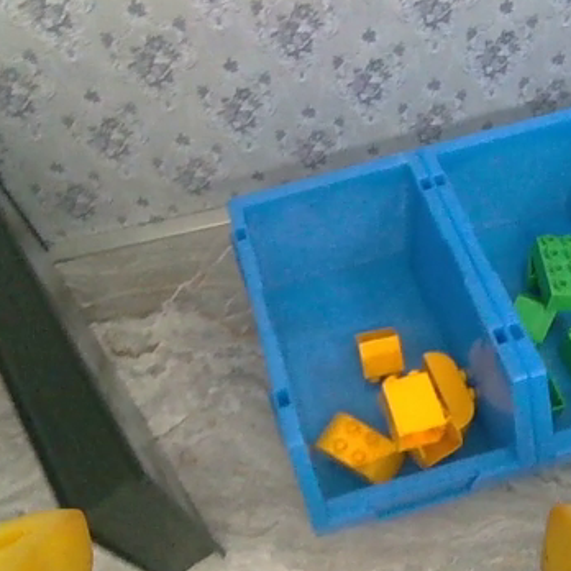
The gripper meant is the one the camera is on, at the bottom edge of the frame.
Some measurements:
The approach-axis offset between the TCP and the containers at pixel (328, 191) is 412 mm.
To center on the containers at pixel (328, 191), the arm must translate right.
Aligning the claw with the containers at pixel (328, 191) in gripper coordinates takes 12 mm right and 65 mm down.
